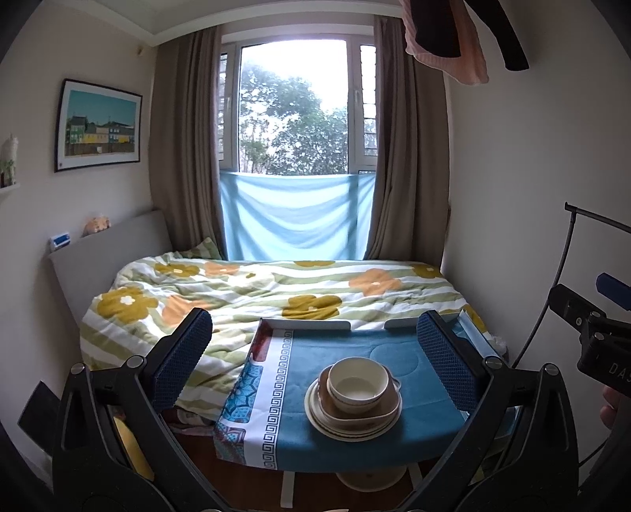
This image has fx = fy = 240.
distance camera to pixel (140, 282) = 3.3 feet
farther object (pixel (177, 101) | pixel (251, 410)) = pixel (177, 101)
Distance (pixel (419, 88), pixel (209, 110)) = 4.9 feet
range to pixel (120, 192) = 3.8 feet
